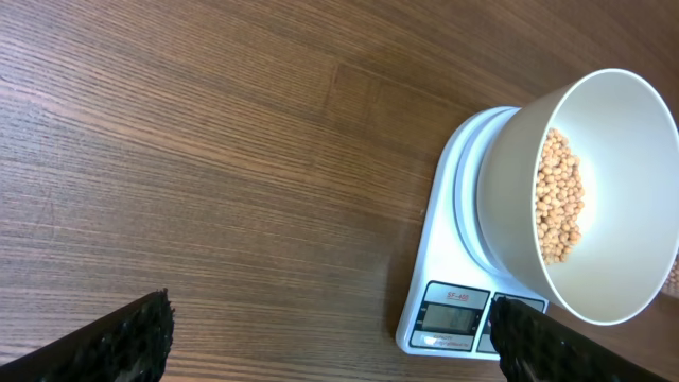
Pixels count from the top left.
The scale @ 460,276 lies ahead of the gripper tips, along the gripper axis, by 14.4cm.
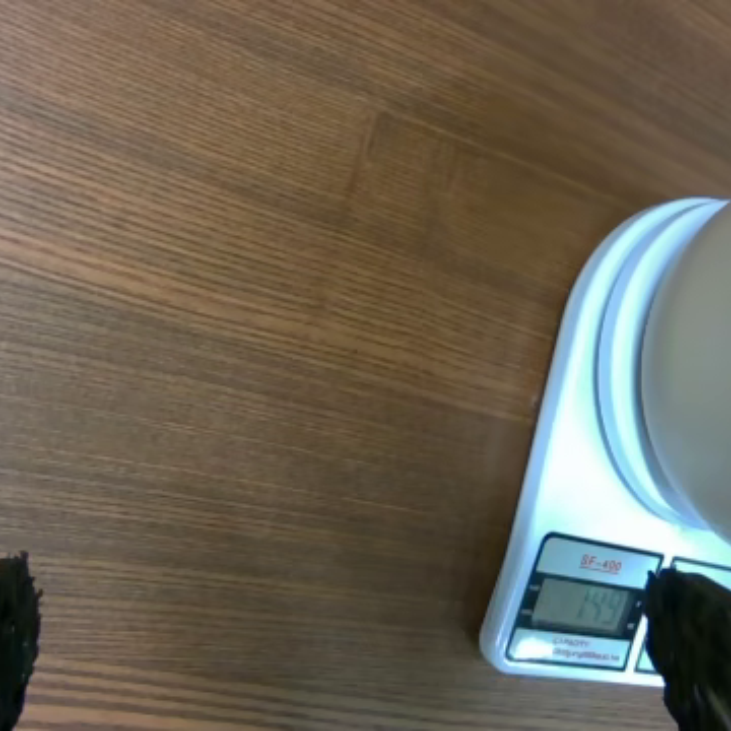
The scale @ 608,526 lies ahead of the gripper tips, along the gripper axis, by 14.4cm.
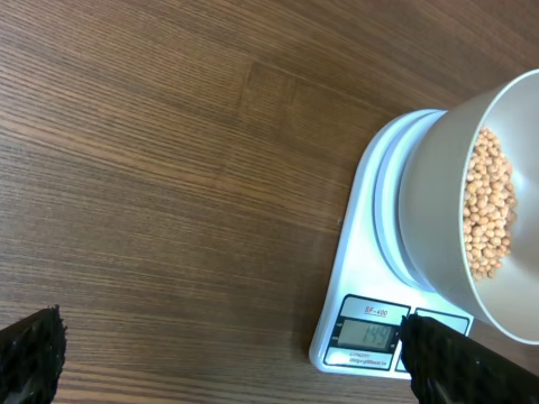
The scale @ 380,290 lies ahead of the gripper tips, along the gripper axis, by 14.4cm.
